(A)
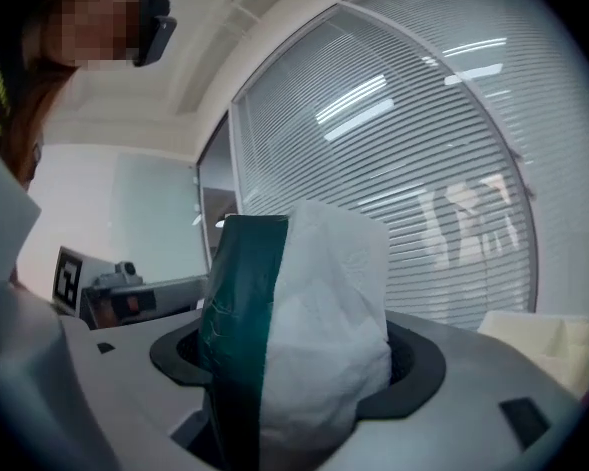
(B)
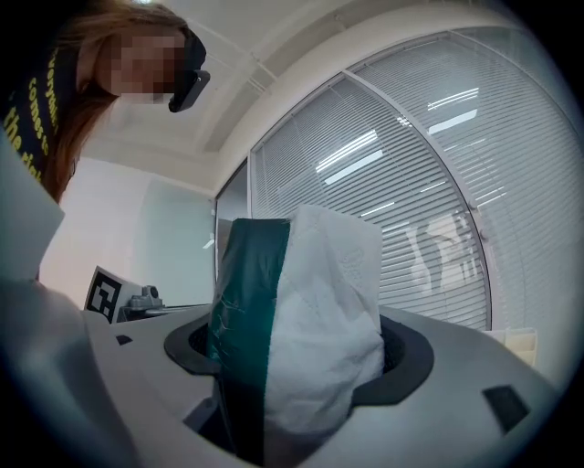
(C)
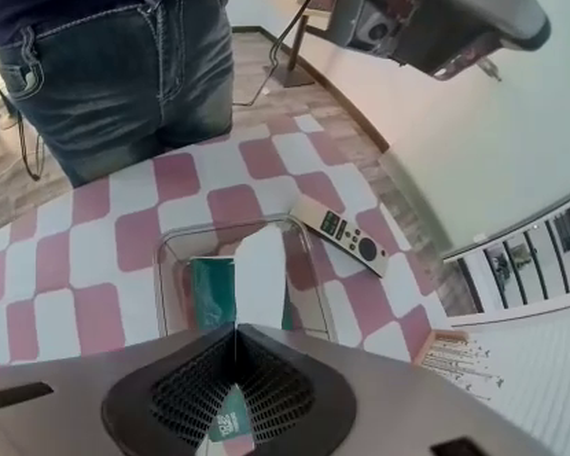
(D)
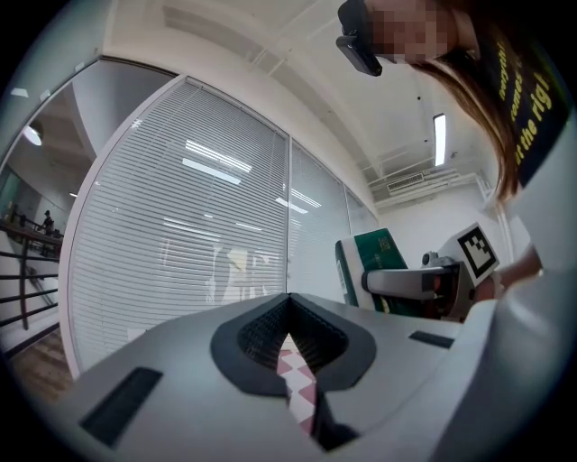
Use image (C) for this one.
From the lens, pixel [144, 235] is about 9 inches away.
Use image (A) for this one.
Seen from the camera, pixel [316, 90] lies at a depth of 19 inches.
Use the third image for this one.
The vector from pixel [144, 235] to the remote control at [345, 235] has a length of 10 inches.
